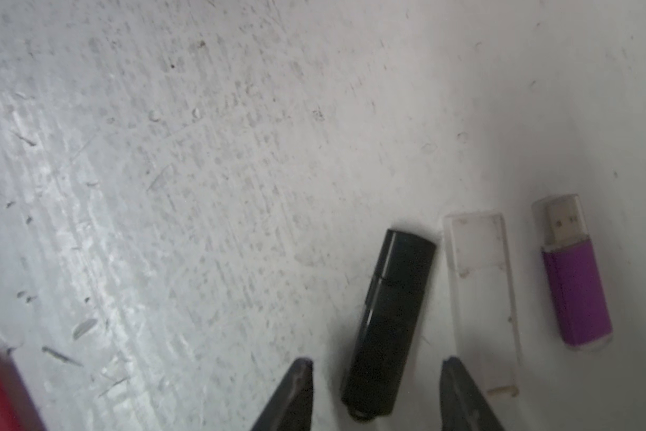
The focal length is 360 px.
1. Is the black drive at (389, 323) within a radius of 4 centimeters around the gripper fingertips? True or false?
True
